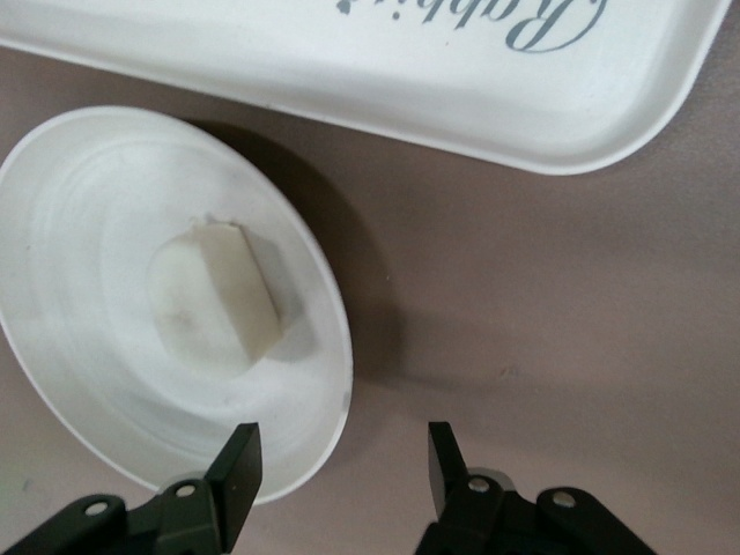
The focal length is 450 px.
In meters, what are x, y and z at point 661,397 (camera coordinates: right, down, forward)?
(0.113, 0.046, 0.173)

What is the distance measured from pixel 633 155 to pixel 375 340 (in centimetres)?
12.4

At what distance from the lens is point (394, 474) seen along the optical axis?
22.6 cm

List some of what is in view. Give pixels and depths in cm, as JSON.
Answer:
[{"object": "plate", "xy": [94, 208], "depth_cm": 21.9}, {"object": "bun", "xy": [215, 303], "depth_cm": 18.2}]

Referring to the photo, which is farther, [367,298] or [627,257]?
[367,298]

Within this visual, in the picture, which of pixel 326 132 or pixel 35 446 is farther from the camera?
pixel 35 446

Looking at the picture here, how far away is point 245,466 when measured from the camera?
0.139m

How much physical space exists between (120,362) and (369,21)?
0.718ft

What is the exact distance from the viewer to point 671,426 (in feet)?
0.576

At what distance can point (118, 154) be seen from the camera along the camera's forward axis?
201 millimetres

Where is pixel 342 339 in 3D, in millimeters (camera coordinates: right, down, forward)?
(-12, 24, 178)

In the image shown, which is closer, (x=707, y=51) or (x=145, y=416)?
(x=707, y=51)

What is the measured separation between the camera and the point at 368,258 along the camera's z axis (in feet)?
0.630

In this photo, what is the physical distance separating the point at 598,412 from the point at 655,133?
110 millimetres

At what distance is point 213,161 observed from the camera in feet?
0.617

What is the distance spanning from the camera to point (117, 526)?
0.339 feet

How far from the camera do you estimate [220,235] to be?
190 millimetres

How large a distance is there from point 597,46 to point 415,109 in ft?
0.200
